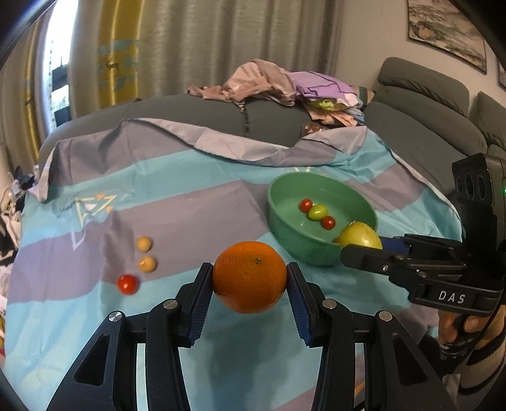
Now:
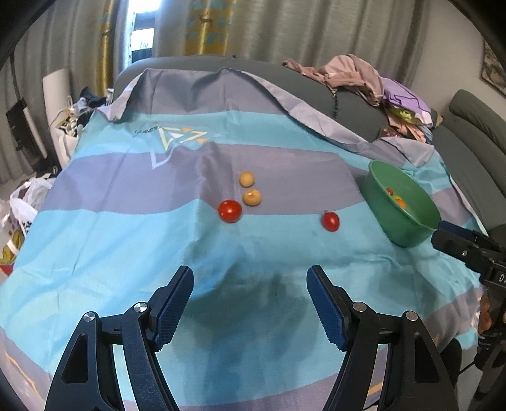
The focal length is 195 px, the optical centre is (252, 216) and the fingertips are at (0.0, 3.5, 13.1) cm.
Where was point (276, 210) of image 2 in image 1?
[172, 269]
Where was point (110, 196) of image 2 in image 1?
[49, 284]
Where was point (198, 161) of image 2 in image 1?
[101, 238]
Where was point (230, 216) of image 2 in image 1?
[129, 289]
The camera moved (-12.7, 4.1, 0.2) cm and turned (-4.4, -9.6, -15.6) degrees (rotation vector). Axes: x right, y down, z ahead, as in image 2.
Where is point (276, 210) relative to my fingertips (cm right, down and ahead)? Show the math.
In image 1: (172, 269)
Lens distortion: too large to triangulate
Depth ≈ 29.9 cm
Right of the camera = (x − centre x) × depth ÷ focal length = (276 − 252) × 29.9 ÷ 195 = 3.7 cm
Down from the camera = (y − centre y) × depth ÷ focal length = (210 − 216) × 29.9 ÷ 195 = -0.9 cm
From the fingertips = (right, down, depth) − fingertips = (3.7, -0.9, 29.9) − (0.0, 3.5, 13.1) = (3.7, -4.4, 16.8) cm
Between the fingers? no
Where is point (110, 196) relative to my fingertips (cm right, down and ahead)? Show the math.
In image 1: (49, 284)
Lens distortion: too large to triangulate
Depth ≈ 25.2 cm
Right of the camera ≈ -22.7 cm
Down from the camera ≈ -3.2 cm
From the fingertips = (right, down, depth) − fingertips = (-22.7, -3.2, 25.2) − (0.0, 3.5, 13.1) = (-22.7, -6.7, 12.1) cm
Between the fingers? no
